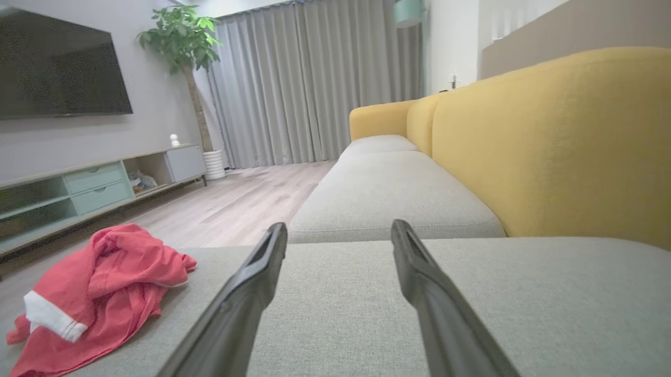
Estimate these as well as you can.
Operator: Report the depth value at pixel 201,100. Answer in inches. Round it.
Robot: 131 in
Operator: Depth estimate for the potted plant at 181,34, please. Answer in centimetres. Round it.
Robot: 275 cm
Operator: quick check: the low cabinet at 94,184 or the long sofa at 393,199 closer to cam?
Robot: the long sofa
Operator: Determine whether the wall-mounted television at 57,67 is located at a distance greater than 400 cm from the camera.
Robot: no
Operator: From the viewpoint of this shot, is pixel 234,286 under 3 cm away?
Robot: no
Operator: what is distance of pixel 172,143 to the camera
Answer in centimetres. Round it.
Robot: 289 cm
